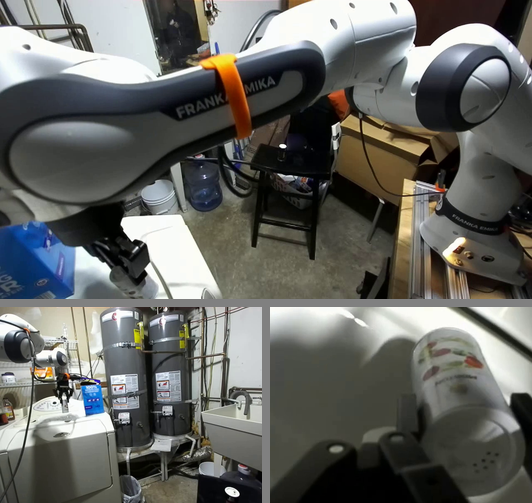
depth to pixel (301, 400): 0.322 meters
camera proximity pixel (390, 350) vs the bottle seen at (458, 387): the bottle seen at (458, 387)
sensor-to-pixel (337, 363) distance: 0.325 meters
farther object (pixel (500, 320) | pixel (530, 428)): pixel (500, 320)
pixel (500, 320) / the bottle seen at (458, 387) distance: 0.209 meters
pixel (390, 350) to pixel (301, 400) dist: 0.084 meters
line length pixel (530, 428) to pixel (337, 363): 0.209 meters
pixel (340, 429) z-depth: 0.336 meters
